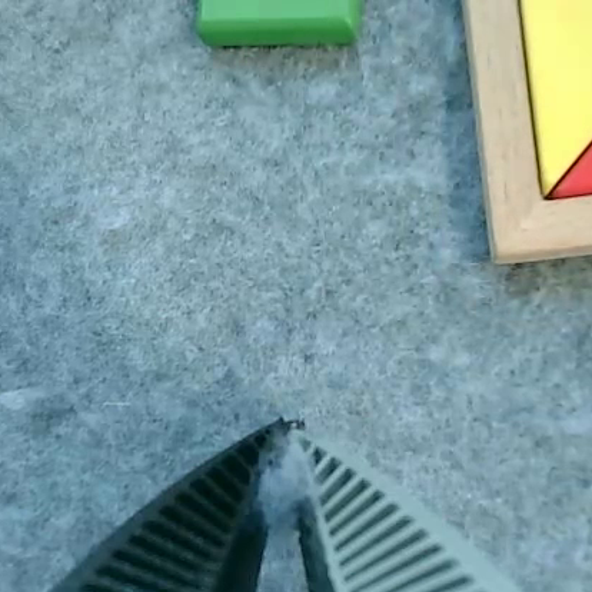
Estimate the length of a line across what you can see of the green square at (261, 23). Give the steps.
Real size ≈ 3.6 cm
Opposite edges: (196, 23), (359, 23)
Size in pixels = 359 − 196 = 163 px
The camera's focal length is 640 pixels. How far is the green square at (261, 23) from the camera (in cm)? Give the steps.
Distance = focal length × real size / size in pixels = 640 × 3.6 / 163 = 14.1 cm
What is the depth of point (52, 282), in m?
0.15
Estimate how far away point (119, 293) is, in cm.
14.9
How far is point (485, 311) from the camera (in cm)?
13.3
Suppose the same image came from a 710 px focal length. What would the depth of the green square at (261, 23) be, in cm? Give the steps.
Distance = focal length × real size / size in pixels = 710 × 3.6 / 163 = 15.7 cm
